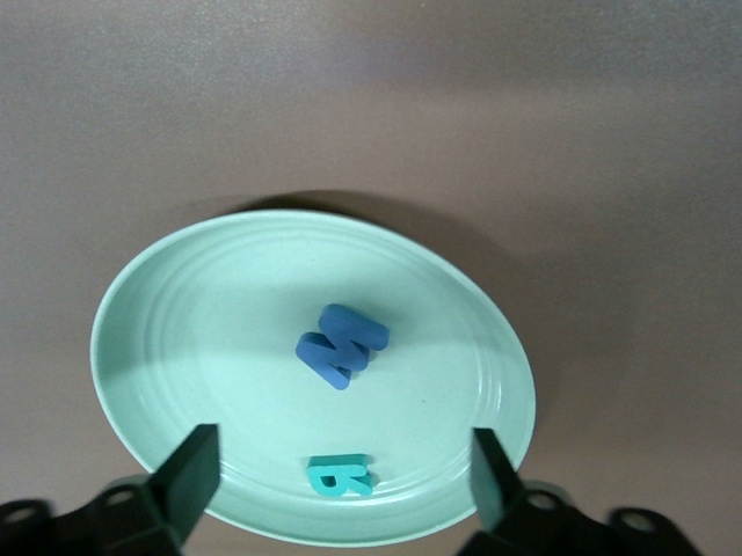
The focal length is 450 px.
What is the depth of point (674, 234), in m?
0.178
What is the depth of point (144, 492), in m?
0.109
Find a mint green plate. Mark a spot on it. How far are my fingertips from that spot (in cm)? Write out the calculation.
Where the fingertips would meet: at (346, 452), depth: about 16.4 cm
Mint green plate: at (199, 324), depth: about 21.5 cm
Ahead = object depth - fingertip depth = 21.5 - 16.4 = 5.1 cm
Right of the fingertips: about -7.3 cm
Down from the fingertips: about -4.2 cm
Total distance = sqrt(ahead^2 + right^2 + down^2) = sqrt(5.1^2 + (-7.3)^2 + (-4.2)^2) = 9.8 cm
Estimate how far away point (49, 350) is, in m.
0.235
